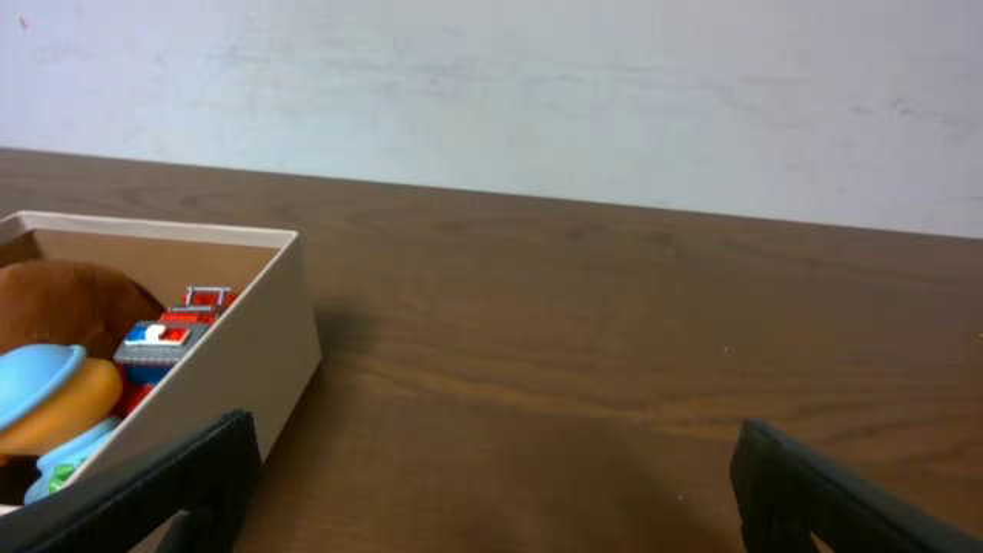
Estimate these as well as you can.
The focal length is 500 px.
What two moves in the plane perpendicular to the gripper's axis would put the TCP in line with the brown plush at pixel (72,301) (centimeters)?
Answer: Shift 22.3cm to the left and 5.2cm down.
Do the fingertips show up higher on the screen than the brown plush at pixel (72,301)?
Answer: No.
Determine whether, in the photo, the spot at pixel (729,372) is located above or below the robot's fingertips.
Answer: The spot at pixel (729,372) appears above the robot's fingertips in the photo.
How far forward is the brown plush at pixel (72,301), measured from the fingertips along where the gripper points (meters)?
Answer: Approximately 0.160m.
